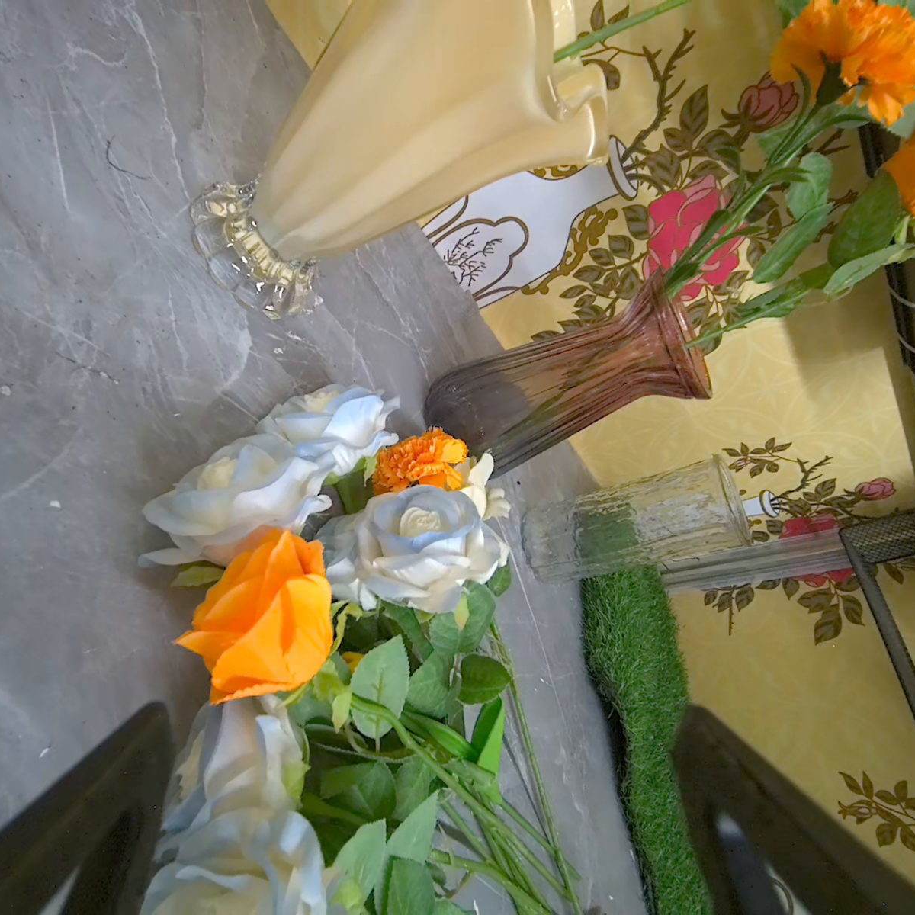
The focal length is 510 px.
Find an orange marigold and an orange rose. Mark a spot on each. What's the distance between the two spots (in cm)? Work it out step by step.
Orange marigold: at (866, 36), depth ≈ 24.3 cm
Orange rose: at (261, 637), depth ≈ 19.6 cm
Difference in the image plane ≈ 37.3 cm
Depth difference = 24.3 - 19.6 = 4.7 cm
Distance = √(difference in the image plane² + depth difference²) = √(37.3² + 4.7²) = 37.6 cm
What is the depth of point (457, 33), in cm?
20.5
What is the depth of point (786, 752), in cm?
70.5
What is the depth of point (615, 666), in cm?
55.0
